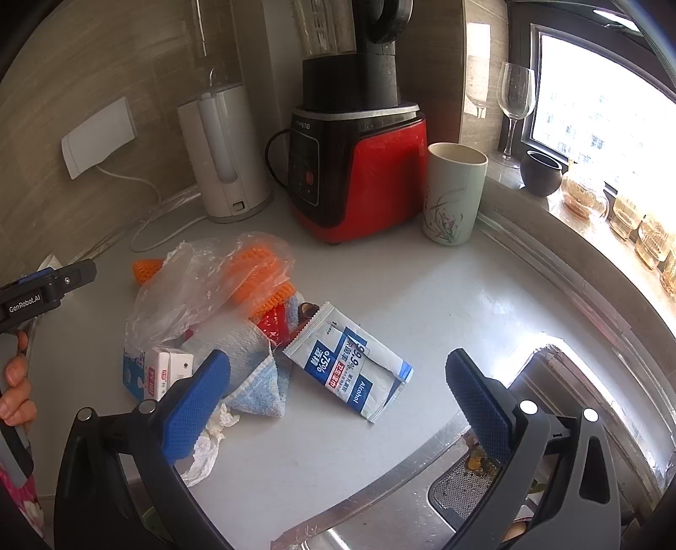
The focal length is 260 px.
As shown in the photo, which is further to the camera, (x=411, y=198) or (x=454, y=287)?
(x=411, y=198)

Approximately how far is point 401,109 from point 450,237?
193mm

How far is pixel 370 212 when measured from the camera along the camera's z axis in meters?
0.353

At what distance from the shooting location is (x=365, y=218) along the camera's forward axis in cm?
35.5

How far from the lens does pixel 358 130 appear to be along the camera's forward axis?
0.280 m

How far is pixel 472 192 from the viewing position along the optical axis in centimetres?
29.6

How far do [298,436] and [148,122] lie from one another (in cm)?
66.4

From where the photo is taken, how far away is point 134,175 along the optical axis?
44.4 cm

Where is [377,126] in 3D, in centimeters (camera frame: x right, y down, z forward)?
(4.9, -19.1, 28.3)

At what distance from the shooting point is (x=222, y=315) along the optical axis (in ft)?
0.864

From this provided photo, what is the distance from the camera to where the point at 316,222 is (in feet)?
1.214

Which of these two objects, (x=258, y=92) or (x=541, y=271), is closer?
(x=541, y=271)

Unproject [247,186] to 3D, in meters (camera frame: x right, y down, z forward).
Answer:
(-0.164, -0.167, 0.432)

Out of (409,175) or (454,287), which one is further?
(409,175)

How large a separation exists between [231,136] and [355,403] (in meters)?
0.407

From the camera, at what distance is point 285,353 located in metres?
0.239

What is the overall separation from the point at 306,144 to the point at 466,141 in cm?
26.5
